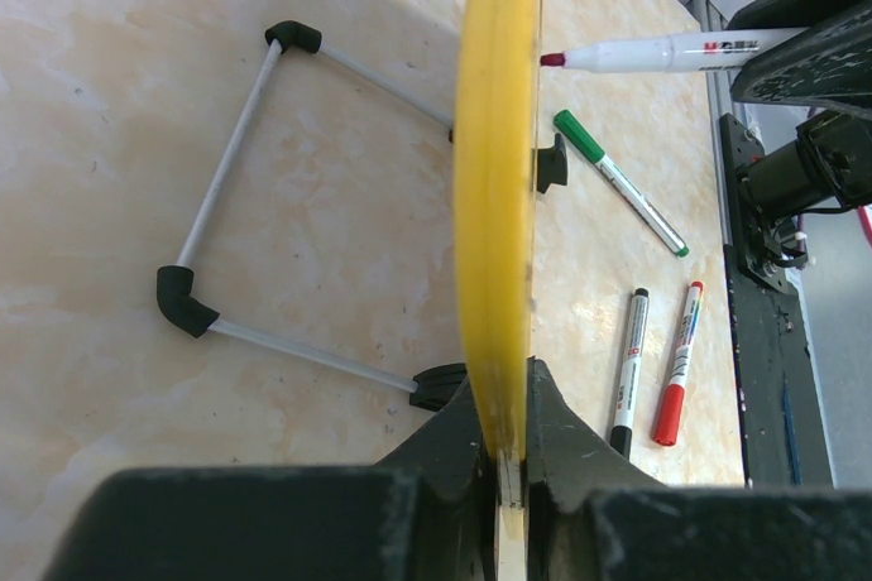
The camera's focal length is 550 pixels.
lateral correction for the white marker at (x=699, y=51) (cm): 5.1 right
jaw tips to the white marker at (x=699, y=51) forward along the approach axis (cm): 6.5
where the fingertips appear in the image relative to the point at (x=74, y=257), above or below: below
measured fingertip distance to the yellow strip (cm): 10.0
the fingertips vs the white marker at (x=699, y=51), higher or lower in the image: lower
